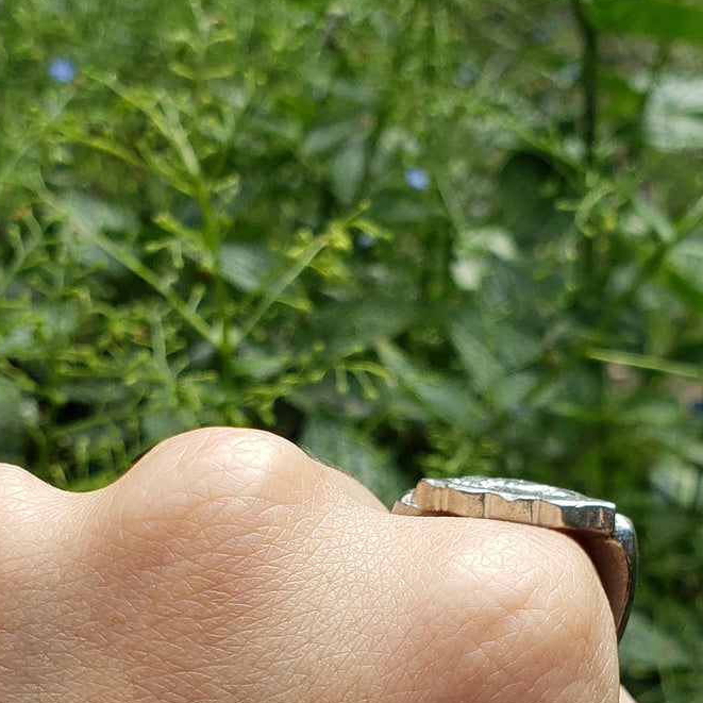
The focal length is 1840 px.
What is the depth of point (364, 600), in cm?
14.7
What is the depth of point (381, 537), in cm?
15.1
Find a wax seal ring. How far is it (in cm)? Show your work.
Pixel: (542, 515)
Edges: (419, 481), (635, 557)
Apparent span = sqrt((635 - 419)**2 + (557 - 481)**2) = 229 px
True span ~ 2.0 cm
Depth = focal length * true span / apparent span = 1840 * 2.0 / 229 = 16.1 cm
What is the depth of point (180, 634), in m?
0.146
